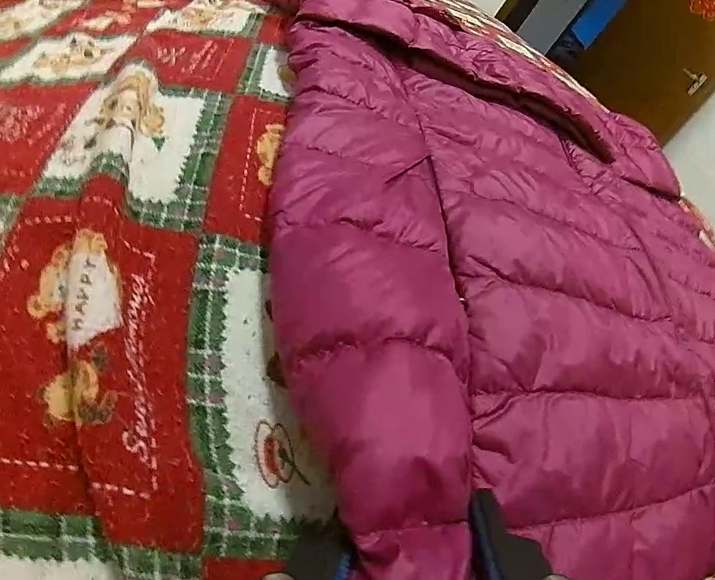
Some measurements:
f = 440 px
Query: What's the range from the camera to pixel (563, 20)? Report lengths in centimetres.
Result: Around 324.0 centimeters.
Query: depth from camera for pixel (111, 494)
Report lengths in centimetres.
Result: 8.2 centimeters or so.
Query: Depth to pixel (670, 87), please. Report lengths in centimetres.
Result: I'd estimate 179.0 centimeters.
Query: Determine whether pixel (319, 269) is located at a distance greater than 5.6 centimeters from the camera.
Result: Yes
